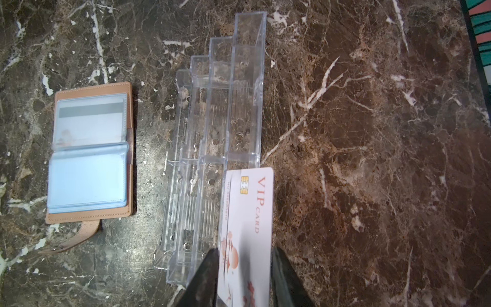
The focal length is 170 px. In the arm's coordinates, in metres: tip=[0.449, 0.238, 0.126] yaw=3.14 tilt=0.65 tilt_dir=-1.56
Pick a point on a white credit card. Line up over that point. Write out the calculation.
White credit card: pixel (246, 228)
Spot straight below the gripper: (241, 251)
Offset right in the picture ≈ 0.003 m
Offset up in the picture ≈ 0.012 m
Picture right, in the arm's axes = (cos(yaw), sin(yaw)) = (cos(3.14), sin(3.14)) = (-1.000, 0.002)
Picture up, in the arm's axes = (-sin(yaw), cos(yaw)) = (-0.002, -1.000)
Move = offset right * picture right + offset up * picture up = 0.003 * (-1.000, 0.002) + 0.012 * (-0.002, -1.000) = (-0.003, -0.012) m
Target = tip + move = (0.449, 0.238) + (-0.003, -0.012) = (0.446, 0.226) m
Distance to move = sqrt((-0.003)^2 + (-0.012)^2) = 0.012 m
Lined up before the move (within 0.02 m)? 0.012 < 0.02, so yes
